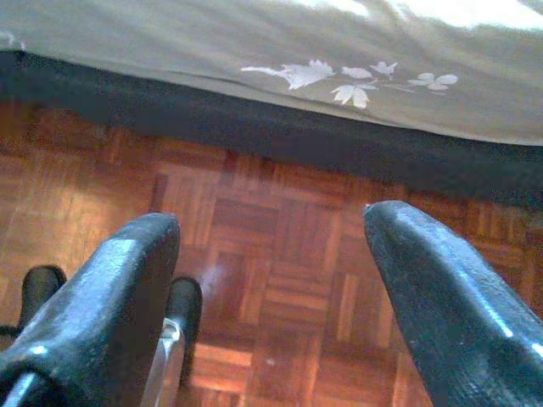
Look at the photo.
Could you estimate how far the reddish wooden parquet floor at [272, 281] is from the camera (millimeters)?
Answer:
About 669 mm
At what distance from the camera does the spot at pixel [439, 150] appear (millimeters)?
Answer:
About 469 mm
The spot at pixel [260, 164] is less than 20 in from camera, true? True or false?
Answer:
False
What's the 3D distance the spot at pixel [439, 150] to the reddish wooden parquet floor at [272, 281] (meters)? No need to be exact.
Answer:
About 0.38 m
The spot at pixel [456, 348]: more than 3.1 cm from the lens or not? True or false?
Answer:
True
